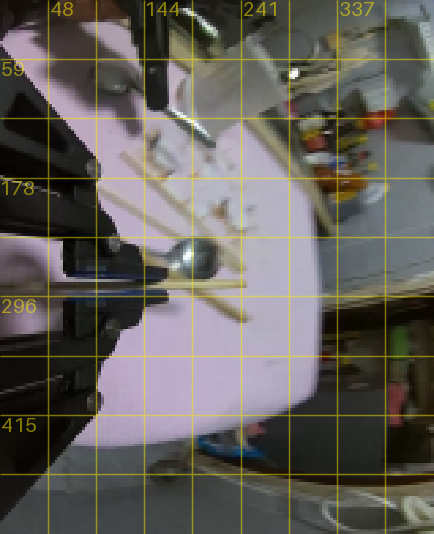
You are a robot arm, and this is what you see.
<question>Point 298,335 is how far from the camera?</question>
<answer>36.1 centimeters</answer>
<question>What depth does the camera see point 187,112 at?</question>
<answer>24.6 centimeters</answer>
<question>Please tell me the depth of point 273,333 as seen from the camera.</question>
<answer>30.4 centimeters</answer>
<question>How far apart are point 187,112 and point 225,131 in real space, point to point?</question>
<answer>11.3 centimeters</answer>
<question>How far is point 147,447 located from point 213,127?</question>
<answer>111.7 centimeters</answer>
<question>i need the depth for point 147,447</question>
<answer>77.5 centimeters</answer>
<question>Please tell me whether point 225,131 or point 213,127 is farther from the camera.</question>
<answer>Point 225,131</answer>
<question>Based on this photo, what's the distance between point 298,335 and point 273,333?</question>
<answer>8.4 centimeters</answer>
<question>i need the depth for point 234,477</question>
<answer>68.1 centimeters</answer>
